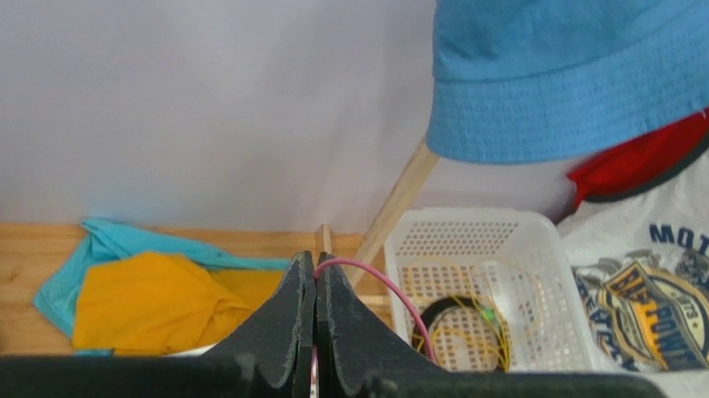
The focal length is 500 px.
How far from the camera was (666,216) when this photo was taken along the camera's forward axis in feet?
2.262

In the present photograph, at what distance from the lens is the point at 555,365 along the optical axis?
2.298 feet

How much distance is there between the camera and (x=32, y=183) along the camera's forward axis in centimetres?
60.3

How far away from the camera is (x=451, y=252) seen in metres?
0.753

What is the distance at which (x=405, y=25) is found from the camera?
1.690ft

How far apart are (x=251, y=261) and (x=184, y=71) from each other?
29.0 centimetres

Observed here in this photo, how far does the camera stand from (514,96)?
0.318 metres

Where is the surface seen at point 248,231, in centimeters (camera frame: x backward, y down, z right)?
(-76.1, 5.0, -16.3)

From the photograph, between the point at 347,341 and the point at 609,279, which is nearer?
the point at 347,341

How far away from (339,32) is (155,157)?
0.274m

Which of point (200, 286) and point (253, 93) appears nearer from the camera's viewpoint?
point (253, 93)

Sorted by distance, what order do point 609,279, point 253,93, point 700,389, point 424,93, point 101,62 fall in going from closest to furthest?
point 101,62, point 253,93, point 424,93, point 700,389, point 609,279

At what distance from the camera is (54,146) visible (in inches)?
22.14

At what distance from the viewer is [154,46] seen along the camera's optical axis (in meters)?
0.481

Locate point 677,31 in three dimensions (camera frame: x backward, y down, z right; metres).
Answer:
(-0.291, -0.094, 0.179)

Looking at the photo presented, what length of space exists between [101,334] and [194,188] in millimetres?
214

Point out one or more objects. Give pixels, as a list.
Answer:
- pink cable (364, 266)
- pink wire (388, 284)

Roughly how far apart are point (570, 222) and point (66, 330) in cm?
71.8
